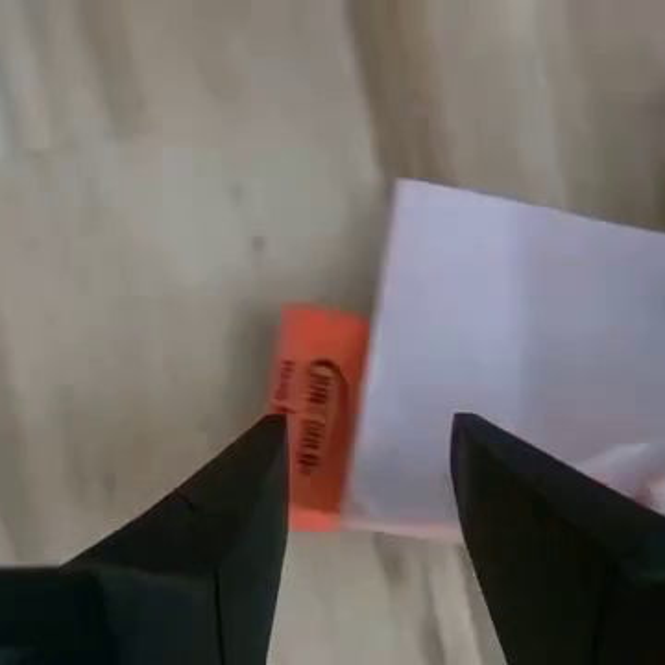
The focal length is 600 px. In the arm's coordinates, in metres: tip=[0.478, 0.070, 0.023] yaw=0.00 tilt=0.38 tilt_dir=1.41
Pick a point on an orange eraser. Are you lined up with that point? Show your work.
Orange eraser: at (324, 333)
Spot straight below the gripper: (369, 425)
Offset right in the image ≈ -0.009 m
Offset up in the image ≈ 0.019 m
Image right, in the arm's axes = (cos(yaw), sin(yaw)) = (cos(0.00), sin(0.00)) = (1.000, 0.000)
Image up, in the arm's axes = (-sin(yaw), cos(yaw)) = (0.000, 1.000)
Move = offset right × image right + offset up × image up = -0.009 × (1.000, 0.000) + 0.019 × (0.000, 1.000) = (-0.009, 0.019) m
Target = tip + move = (0.478, 0.070) + (-0.009, 0.019) = (0.469, 0.089) m
Distance to move = √((-0.009)² + 0.019²) = 0.021 m
Lined up (within 0.02 m)? 0.021 ≥ 0.02, so no
